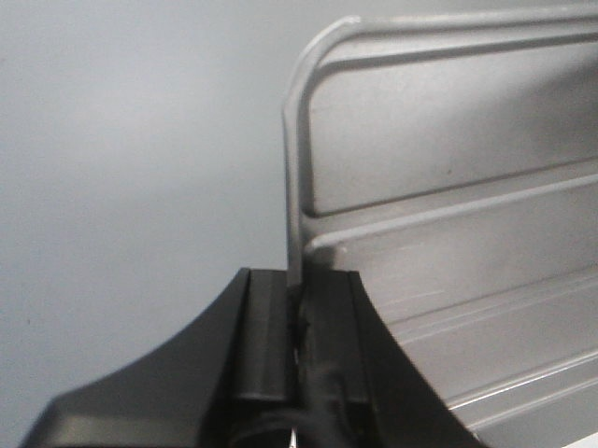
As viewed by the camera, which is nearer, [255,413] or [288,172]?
[255,413]

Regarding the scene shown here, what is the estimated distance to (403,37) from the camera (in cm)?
12.5

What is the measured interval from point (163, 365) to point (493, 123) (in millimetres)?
132

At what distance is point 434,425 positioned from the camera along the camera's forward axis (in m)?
0.066

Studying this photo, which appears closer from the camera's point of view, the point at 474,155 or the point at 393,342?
the point at 393,342

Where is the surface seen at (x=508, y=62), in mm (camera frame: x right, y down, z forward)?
(71, -46, 151)

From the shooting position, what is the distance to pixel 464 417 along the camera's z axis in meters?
0.206

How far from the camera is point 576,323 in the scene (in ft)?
0.673

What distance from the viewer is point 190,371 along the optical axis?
0.236 ft

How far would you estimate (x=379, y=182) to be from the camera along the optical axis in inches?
5.98

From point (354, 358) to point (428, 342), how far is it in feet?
0.398

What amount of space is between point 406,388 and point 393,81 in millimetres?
92

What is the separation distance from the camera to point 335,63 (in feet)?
0.392

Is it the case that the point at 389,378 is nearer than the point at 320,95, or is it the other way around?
the point at 389,378

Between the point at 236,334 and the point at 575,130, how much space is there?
0.150m

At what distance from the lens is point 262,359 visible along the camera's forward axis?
8.5 centimetres

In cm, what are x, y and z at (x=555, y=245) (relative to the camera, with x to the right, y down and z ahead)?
(11.0, 1.8, 19.2)

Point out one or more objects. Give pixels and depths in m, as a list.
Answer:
- silver tray [448,178]: 0.161 m
